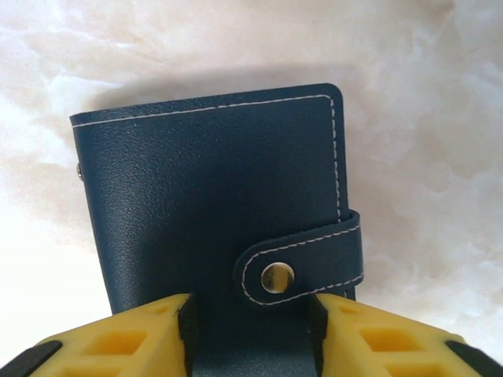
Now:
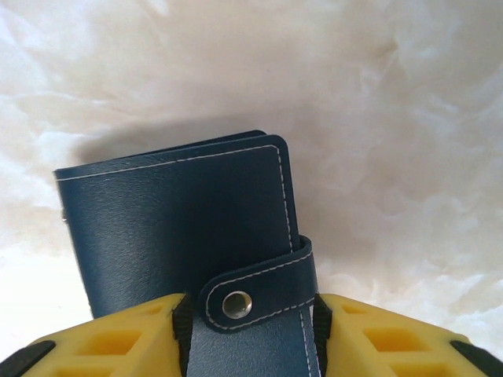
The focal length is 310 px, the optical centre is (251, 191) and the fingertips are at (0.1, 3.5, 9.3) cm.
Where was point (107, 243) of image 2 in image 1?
[130, 202]
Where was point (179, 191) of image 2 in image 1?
[218, 143]
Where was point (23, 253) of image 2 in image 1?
[25, 217]
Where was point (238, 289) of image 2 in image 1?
[280, 260]
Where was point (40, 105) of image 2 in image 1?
[54, 44]
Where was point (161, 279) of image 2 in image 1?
[192, 245]
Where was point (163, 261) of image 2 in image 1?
[196, 225]
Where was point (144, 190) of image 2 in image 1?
[177, 140]
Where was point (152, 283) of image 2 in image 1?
[180, 250]
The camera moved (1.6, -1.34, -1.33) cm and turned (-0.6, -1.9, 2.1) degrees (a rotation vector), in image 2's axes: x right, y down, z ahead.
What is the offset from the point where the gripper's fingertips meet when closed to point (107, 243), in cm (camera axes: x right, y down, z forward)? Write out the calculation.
In image 1: (130, 202)
Lens distortion: small
Without the rotation = (130, 202) rotated by (0.6, 1.9, -2.1) degrees = (142, 203)
Parallax in y = 203 − 243 = -40 px
Pixels from centre = 203 − 191 = 12 px
Depth = (focal length × move down − pixels from centre × move ahead) ÷ parallax = (310 × (-1.34) − 12 × (-1.33)) ÷ (-40) = (-415.4 − (-15.96)) ÷ (-40) = -399.44 ÷ (-40) = 10.0 cm
Right of the camera = (x − centre x) × depth ÷ focal length = (107 − 251) × 10.0 ÷ 310 = -4.6 cm
Down from the camera = (y − centre y) × depth ÷ focal length = (243 − 191) × 10.0 ÷ 310 = 1.7 cm
From the fingertips = (right, down, depth) − fingertips = (-4.6, 1.7, 10.0) − (0.1, 3.5, 9.3) = (-4.7, -1.8, 0.7) cm
If I closed now, would that point be between the fingertips? maybe
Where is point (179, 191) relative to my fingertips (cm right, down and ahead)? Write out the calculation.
In image 1: (218, 143)
Lens distortion: small
Without the rotation = (218, 143) rotated by (0.6, 1.9, -2.1) degrees = (227, 141)
Parallax in y = 141 − 191 = -50 px
Pixels from centre = 141 − 191 = -50 px
Depth = (focal length × move down − pixels from centre × move ahead) ÷ parallax = (310 × (-1.34) − (-50) × (-1.33)) ÷ (-50) = (-415.4 − 66.5) ÷ (-50) = -481.9 ÷ (-50) = 9.6 cm
Right of the camera = (x − centre x) × depth ÷ focal length = (179 − 251) × 9.6 ÷ 310 = -2.2 cm
Down from the camera = (y − centre y) × depth ÷ focal length = (191 − 191) × 9.6 ÷ 310 = 0.0 cm
From the fingertips = (right, down, depth) − fingertips = (-2.2, 0.0, 9.6) − (0.1, 3.5, 9.3) = (-2.3, -3.5, 0.3) cm
If I closed now, would that point be between the fingertips? no
